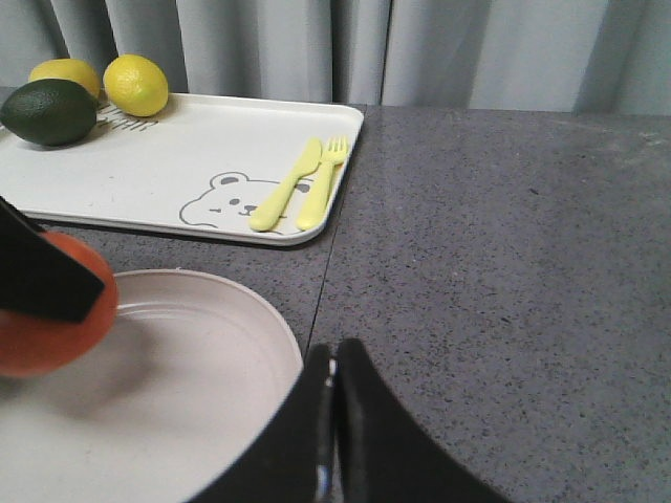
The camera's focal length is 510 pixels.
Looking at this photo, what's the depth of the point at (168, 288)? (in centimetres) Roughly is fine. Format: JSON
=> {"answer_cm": 34}
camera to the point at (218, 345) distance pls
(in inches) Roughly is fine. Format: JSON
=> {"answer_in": 12}
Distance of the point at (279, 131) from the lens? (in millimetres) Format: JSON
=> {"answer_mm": 568}
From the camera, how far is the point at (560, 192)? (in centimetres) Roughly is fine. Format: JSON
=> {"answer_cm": 47}
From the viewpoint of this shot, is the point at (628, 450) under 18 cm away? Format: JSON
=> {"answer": false}
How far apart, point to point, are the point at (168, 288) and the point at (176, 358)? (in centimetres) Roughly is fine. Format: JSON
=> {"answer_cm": 5}
